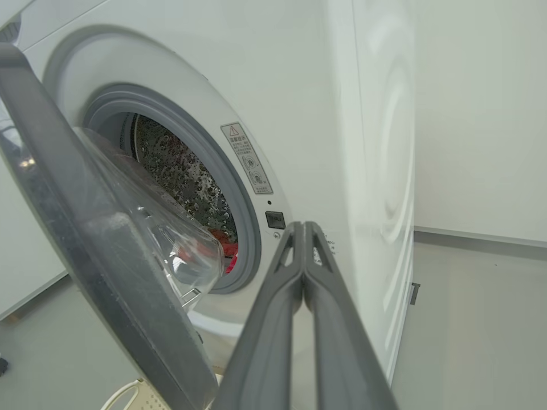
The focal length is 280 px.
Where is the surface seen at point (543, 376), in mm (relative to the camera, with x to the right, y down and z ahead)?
(523, 332, 457)

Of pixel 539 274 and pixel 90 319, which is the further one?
pixel 90 319

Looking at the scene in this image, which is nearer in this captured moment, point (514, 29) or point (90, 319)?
point (514, 29)

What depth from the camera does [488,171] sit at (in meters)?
0.656

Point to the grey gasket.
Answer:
(224,171)

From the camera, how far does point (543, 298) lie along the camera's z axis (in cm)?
60.7

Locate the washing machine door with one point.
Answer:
(42, 188)

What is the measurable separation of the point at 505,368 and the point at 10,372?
124.0cm

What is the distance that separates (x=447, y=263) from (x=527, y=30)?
23.26 inches

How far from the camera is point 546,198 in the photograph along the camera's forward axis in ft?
2.010

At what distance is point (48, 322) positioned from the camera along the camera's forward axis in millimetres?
929

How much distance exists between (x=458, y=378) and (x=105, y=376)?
823 mm

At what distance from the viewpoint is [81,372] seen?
27.97 inches

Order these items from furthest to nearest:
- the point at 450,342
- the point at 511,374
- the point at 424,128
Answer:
the point at 424,128
the point at 450,342
the point at 511,374

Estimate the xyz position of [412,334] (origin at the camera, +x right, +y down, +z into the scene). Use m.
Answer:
(0.326, 0.304, 0.609)

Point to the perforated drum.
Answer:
[178,171]

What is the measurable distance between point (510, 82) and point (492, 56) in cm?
7.0

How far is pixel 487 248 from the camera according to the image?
31.97 inches

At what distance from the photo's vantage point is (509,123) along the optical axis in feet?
1.939

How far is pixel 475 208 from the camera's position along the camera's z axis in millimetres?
714
